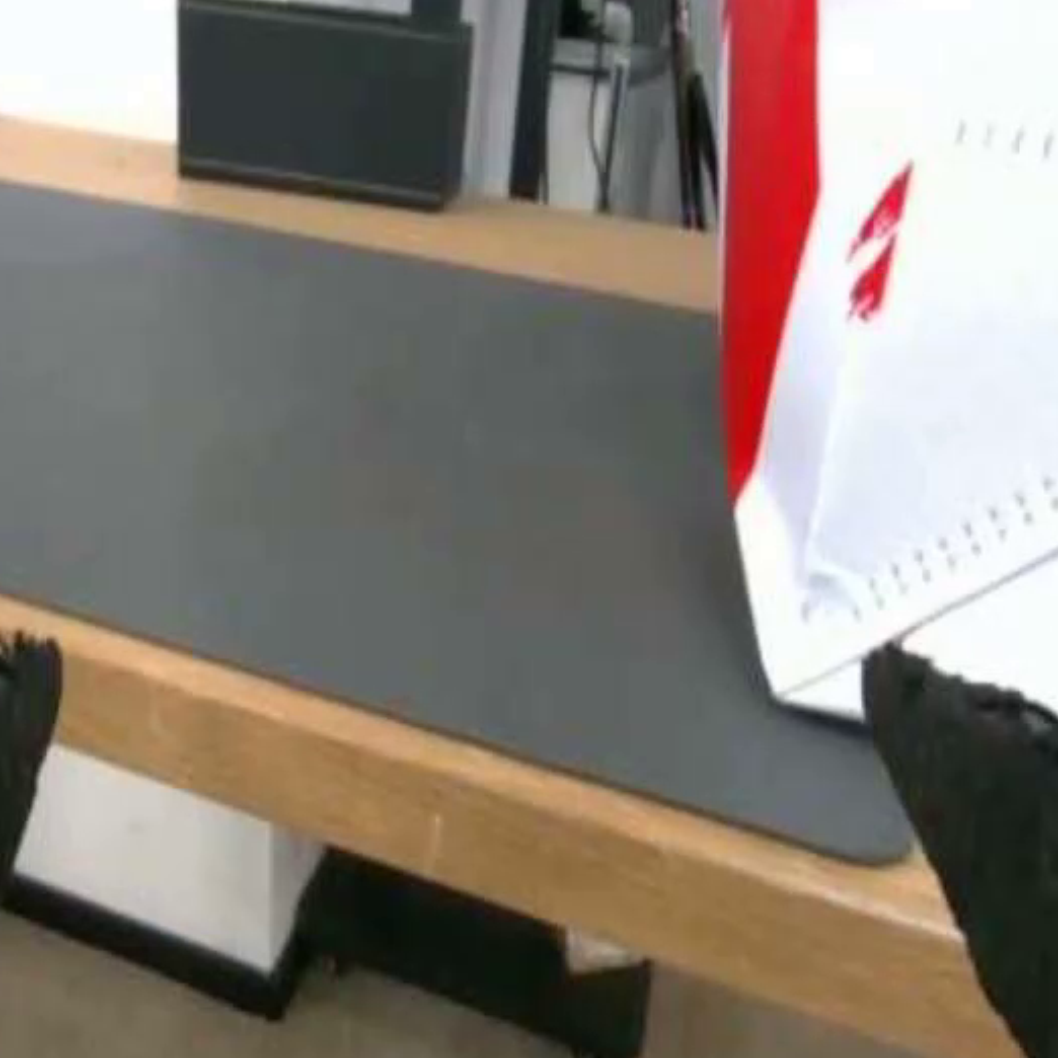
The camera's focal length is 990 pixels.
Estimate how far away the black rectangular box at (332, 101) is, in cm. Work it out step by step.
True size ~ 21.3 cm
Edges: (179, 84), (465, 117)
Apparent size = sqrt((465 - 179)**2 + (117 - 84)**2) = 288 px
Depth = focal length * true size / apparent size = 990 * 21.3 / 288 = 73.2 cm
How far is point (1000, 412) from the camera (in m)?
0.205
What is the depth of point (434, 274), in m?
0.581
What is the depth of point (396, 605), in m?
0.280
